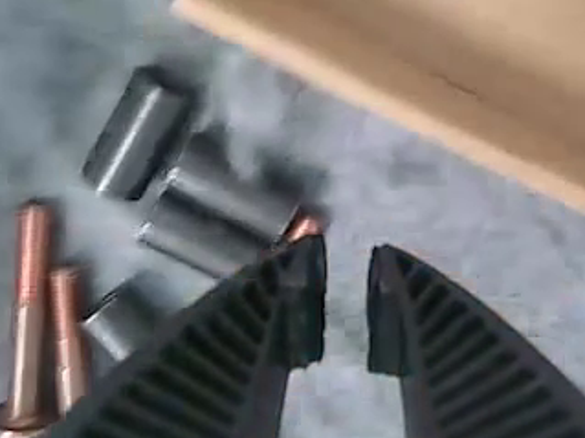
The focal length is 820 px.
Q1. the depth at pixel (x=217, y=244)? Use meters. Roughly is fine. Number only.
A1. 0.24

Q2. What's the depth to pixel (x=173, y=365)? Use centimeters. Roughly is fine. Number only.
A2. 11

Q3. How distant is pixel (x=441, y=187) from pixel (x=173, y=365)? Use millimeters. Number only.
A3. 141

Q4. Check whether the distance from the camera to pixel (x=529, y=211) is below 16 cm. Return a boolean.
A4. false

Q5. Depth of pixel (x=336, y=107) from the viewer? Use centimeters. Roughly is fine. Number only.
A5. 23

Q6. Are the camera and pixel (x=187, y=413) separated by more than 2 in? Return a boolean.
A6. true

